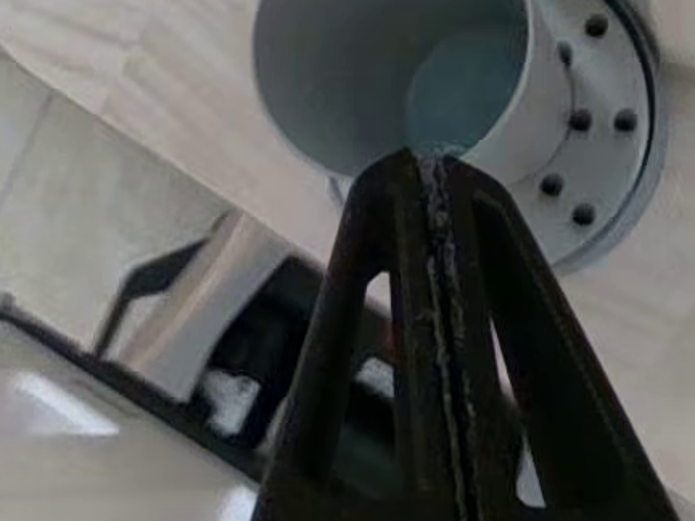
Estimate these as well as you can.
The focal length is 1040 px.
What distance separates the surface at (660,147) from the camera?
33.5 centimeters.

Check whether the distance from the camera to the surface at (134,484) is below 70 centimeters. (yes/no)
Yes.

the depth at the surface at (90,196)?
138.1 centimeters.

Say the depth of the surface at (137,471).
43.6 centimeters.

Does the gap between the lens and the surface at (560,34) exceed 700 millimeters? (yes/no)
No.

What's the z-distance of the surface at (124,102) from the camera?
45.7 centimeters.

